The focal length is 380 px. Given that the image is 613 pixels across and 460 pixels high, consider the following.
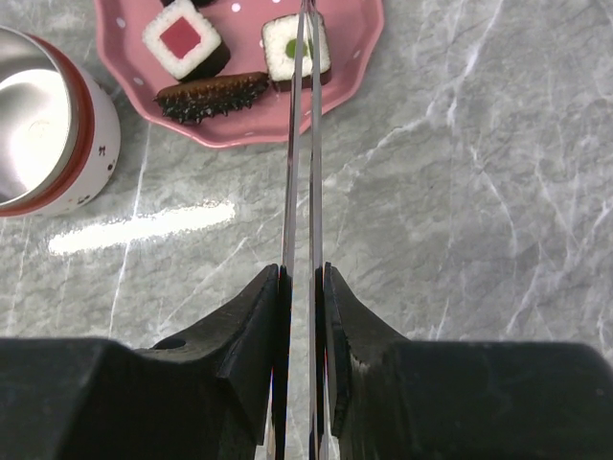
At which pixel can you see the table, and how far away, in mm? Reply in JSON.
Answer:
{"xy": [479, 191], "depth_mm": 270}

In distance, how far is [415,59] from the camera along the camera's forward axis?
272mm

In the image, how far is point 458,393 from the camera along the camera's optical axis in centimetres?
3.1

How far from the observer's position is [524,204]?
0.269 meters

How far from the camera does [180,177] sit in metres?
0.273

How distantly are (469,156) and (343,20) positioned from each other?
13.2 centimetres

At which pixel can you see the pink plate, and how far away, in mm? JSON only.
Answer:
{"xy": [239, 128], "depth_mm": 263}

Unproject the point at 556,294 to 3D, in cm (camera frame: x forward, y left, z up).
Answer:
(26.8, -17.4, -4.8)

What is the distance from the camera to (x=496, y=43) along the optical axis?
0.889ft

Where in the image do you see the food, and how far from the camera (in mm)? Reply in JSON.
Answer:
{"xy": [185, 41], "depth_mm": 239}

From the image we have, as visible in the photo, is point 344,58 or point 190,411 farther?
point 344,58

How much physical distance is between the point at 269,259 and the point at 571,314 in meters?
0.220

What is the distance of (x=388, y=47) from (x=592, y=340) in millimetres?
257

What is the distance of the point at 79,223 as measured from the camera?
0.274m

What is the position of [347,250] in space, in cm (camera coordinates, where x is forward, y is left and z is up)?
(27.0, -2.4, -1.6)

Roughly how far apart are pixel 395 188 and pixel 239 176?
0.367ft

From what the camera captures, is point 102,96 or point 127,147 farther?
point 127,147

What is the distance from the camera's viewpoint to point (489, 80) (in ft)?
0.888

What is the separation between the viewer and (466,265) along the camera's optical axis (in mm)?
269

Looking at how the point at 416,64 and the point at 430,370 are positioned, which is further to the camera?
the point at 416,64
